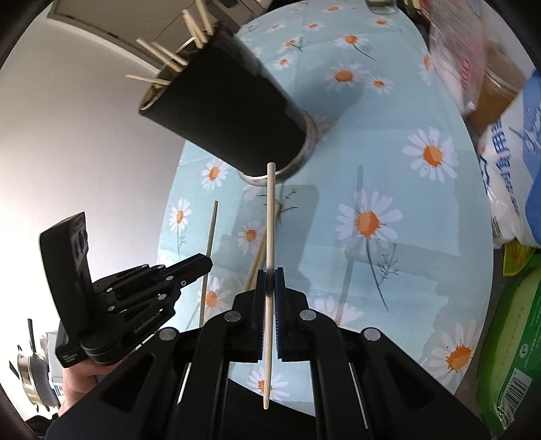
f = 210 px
**Which object has the greater depth, pixel x=256, y=295 or pixel x=301, y=241?**
pixel x=301, y=241

**Give the depth of pixel x=144, y=161 relative to the camera. Give it in inches. Number only.**
48.1

**Is the distance from the camera to pixel x=420, y=239 greater than the distance to pixel x=347, y=69?**
No.

